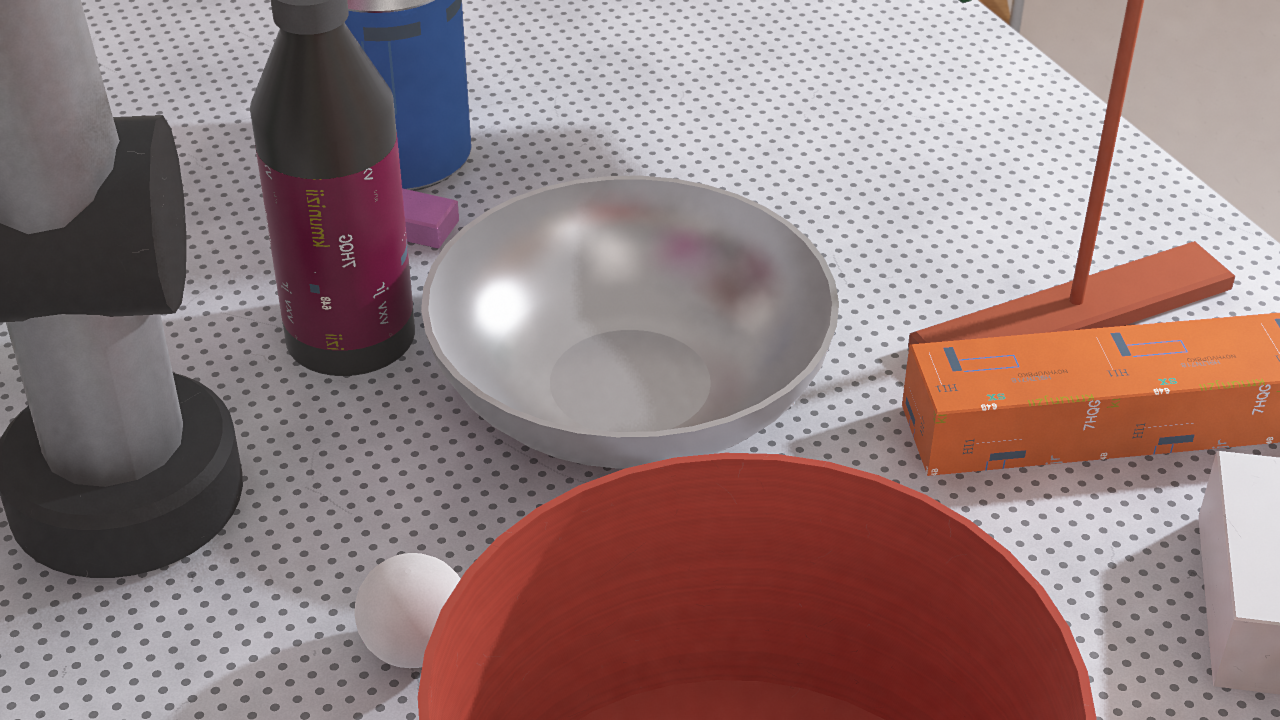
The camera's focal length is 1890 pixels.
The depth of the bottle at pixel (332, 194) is 77.7 cm.
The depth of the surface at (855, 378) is 84.1 cm.
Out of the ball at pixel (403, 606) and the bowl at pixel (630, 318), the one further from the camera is the bowl.
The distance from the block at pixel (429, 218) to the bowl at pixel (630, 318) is 11.6 cm.
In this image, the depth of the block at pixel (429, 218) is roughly 90.7 cm.
